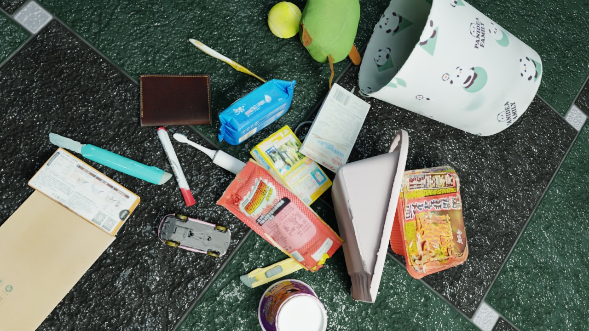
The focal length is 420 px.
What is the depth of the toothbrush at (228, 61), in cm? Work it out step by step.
Edge pixels: (189, 39), (264, 82)
True size across the view ≈ 16.1 cm
Size in the image = √((264 − 189)² + (82 − 39)²) = 86 px
Depth = focal length × true size / size in the image = 420 × 16.1 / 86 = 78.6 cm
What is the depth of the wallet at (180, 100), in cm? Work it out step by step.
Edge pixels: (140, 100), (210, 100)
True size across the view ≈ 12.3 cm
Size in the image = 210 − 140 = 70 px
Depth = focal length × true size / size in the image = 420 × 12.3 / 70 = 73.8 cm
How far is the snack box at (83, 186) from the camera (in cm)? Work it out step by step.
Edge pixels: (42, 165), (127, 218)
True size across the view ≈ 16.1 cm
Size in the image = √((127 − 42)² + (218 − 165)²) = 100 px
Depth = focal length × true size / size in the image = 420 × 16.1 / 100 = 67.6 cm
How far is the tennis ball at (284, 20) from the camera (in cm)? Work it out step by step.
Edge pixels: (284, 1), (284, 38)
True size across the view ≈ 6.9 cm
Size in the image = 38 − 1 = 37 px
Depth = focal length × true size / size in the image = 420 × 6.9 / 37 = 78.3 cm
